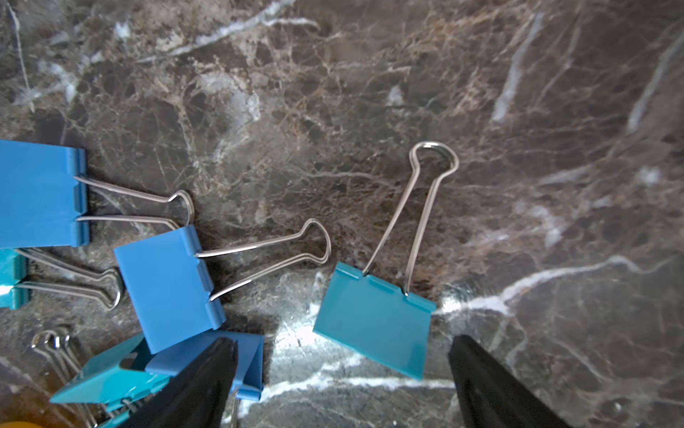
How far should the fingers shift up or down, in the wrist frame, to be in line with the blue clip @ column 172, row 360? Answer: Down by 0.024 meters
How far should the fingers shift up or down, in the wrist frame, to be in line with the teal clip @ column 112, row 379? Answer: Down by 0.040 meters
Relative to the hand, does the teal clip @ column 112, row 379 fall on the left or right? Answer: Left
Check whether the blue clip @ column 172, row 360 lies right of the TCP. Reply YES or NO. Answer: NO
How far does the hand need to go straight ahead to be even with the teal clip @ column 112, row 379? Answer: Around 0.013 meters
